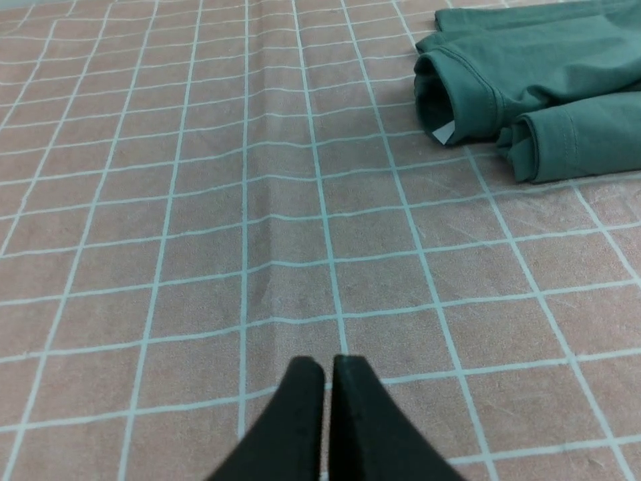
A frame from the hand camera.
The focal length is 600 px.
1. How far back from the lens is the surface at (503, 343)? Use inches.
approx. 10.6 inches
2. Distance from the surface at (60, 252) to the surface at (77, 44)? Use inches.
approx. 12.3 inches
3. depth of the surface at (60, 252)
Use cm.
approx. 34.6 centimetres
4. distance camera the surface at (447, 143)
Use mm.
approx. 380 millimetres
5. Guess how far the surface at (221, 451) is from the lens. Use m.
approx. 0.241 metres
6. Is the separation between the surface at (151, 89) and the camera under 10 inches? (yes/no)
no
